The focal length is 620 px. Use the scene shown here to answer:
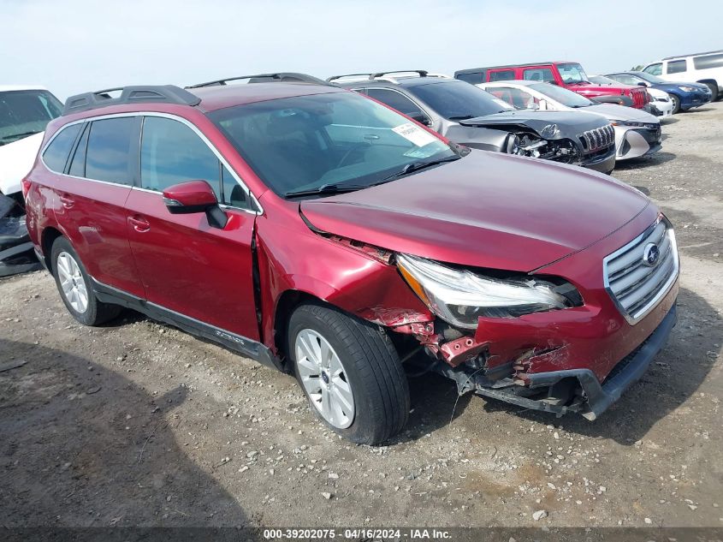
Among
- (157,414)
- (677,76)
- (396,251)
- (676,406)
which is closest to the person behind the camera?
(396,251)

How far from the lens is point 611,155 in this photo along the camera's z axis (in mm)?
7691

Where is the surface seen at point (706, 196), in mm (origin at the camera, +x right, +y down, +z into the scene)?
(4233, -914, 7574)

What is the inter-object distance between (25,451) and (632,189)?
12.7 ft

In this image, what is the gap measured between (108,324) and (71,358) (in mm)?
594

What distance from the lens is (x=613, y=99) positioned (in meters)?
12.3

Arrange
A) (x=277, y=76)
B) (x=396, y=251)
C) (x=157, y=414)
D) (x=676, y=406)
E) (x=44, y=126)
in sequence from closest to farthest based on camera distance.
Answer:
(x=396, y=251) < (x=676, y=406) < (x=157, y=414) < (x=277, y=76) < (x=44, y=126)

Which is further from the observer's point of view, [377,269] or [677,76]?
[677,76]

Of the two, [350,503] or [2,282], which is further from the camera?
[2,282]

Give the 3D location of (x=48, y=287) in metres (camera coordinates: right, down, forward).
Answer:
(-3.44, 0.18, 6.77)

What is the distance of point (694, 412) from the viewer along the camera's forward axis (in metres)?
3.19

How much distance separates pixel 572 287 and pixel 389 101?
601cm

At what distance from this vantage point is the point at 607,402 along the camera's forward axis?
8.89ft

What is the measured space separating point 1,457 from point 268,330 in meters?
1.78

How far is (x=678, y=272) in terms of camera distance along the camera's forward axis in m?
3.29

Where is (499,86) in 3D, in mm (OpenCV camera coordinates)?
(2629, -3527, 11773)

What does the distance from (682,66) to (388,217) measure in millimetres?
22522

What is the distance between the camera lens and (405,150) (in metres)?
3.96

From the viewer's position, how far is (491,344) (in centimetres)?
263

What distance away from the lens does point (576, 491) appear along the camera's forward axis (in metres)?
2.75

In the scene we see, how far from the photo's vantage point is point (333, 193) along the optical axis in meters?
3.31

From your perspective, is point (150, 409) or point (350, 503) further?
point (150, 409)

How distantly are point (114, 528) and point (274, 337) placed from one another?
119 centimetres
